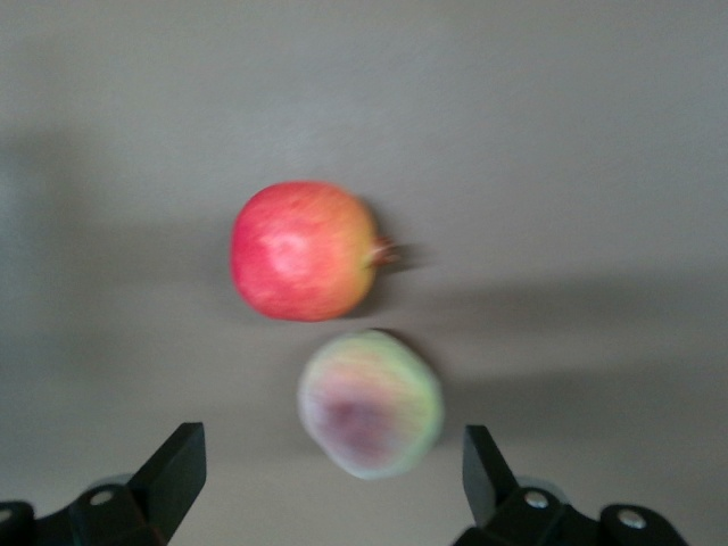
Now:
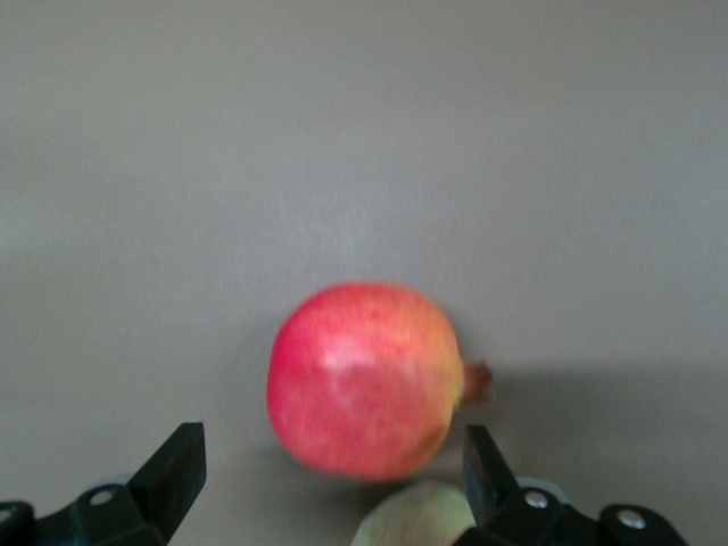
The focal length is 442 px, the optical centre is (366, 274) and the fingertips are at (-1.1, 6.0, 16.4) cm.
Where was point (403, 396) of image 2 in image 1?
[318, 260]
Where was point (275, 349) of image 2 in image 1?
[234, 235]
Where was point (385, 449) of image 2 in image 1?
[308, 297]
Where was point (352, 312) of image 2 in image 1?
[280, 203]
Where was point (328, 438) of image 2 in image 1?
[270, 292]
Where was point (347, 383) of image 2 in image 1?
[279, 253]
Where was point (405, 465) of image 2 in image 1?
[326, 307]
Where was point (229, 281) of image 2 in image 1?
[203, 189]
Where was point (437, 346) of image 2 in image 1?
[344, 224]
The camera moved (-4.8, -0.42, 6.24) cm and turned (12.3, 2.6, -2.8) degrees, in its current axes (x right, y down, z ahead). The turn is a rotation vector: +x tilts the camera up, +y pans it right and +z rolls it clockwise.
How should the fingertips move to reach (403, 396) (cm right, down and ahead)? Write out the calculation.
In image 1: (318, 260)
Lens distortion: small
With the camera's turn undone = (318, 260) rotated by (-12.3, -2.6, 2.8) degrees = (295, 353)
Shift in x = 295 − 403 = -108 px
Pixels from centre = 295 − 366 = -71 px
Depth = (focal length × move right − pixels from centre × move ahead) ÷ shift = (442 × (-4.8) − (-71) × 6.24) ÷ (-108) = (-2121.6 − (-443.04)) ÷ (-108) = -1678.56 ÷ (-108) = 15.5 cm
Right of the camera = (x − centre x) × depth ÷ focal length = (403 − 366) × 15.5 ÷ 442 = 1.3 cm
Down from the camera = (y − centre y) × depth ÷ focal length = (396 − 274) × 15.5 ÷ 442 = 4.3 cm
Offset = (right, down, depth) − fingertips = (1.3, 4.3, 15.5) − (-1.1, 6.0, 16.4) = (2.4, -1.7, -0.9) cm
If I closed now, would that point be between the fingertips? maybe
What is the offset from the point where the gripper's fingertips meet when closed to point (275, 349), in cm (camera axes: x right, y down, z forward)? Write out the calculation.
In image 1: (234, 235)
Lens distortion: small
With the camera's turn undone = (234, 235) rotated by (-12.3, -2.6, 2.8) degrees = (211, 323)
Shift in x = 211 − 275 = -64 px
Pixels from centre = 211 − 366 = -155 px
Depth = (focal length × move right − pixels from centre × move ahead) ÷ shift = (442 × (-4.8) − (-155) × 6.24) ÷ (-64) = (-2121.6 − (-967.2)) ÷ (-64) = -1154.4 ÷ (-64) = 18.0 cm
Right of the camera = (x − centre x) × depth ÷ focal length = (275 − 366) × 18.0 ÷ 442 = -3.7 cm
Down from the camera = (y − centre y) × depth ÷ focal length = (349 − 274) × 18.0 ÷ 442 = 3.1 cm
Offset = (right, down, depth) − fingertips = (-3.7, 3.1, 18.0) − (-1.1, 6.0, 16.4) = (-2.6, -2.9, 1.6) cm
If I closed now, would that point be between the fingertips? no
